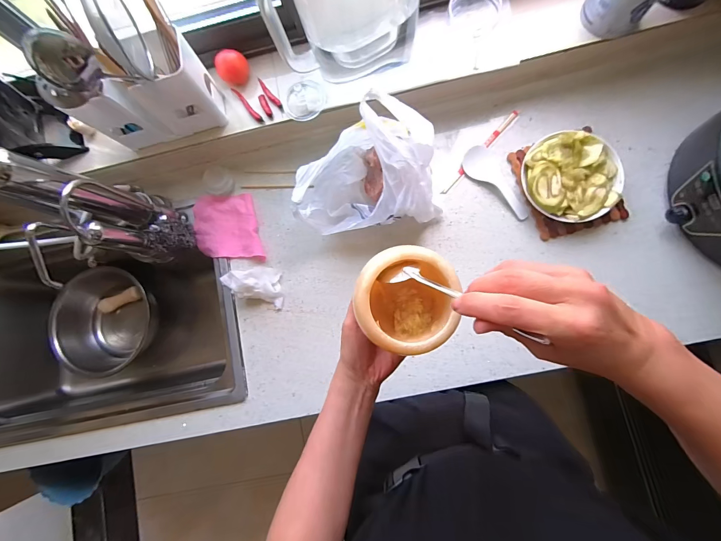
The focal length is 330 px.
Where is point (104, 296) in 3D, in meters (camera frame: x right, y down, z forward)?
(-0.736, 0.076, 0.947)

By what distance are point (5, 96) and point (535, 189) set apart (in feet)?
3.170

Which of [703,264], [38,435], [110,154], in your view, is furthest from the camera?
[38,435]

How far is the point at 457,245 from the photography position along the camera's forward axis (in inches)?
25.87

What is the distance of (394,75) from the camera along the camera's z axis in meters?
0.625

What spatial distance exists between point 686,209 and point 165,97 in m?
0.944

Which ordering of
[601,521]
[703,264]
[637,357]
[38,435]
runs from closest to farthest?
[637,357] → [601,521] → [703,264] → [38,435]

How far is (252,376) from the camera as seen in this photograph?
67.0 centimetres

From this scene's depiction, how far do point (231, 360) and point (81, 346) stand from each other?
1.807 feet

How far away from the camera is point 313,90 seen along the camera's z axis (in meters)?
0.633

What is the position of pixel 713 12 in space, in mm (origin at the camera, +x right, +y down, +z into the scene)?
(629, -460, 587)

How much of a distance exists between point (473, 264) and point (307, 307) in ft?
1.136

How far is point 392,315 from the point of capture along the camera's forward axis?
35.4 centimetres

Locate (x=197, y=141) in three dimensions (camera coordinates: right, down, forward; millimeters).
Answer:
(-338, -267, 683)

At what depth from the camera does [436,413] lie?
1.637 ft

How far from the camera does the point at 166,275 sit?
0.885 m

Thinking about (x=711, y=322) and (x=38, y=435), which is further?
(x=38, y=435)

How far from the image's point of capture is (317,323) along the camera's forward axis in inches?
26.56

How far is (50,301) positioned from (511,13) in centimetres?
127.8

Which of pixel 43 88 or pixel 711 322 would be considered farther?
pixel 711 322

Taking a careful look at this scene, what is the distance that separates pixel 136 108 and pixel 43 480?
2.778 ft

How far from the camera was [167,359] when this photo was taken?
97.2cm
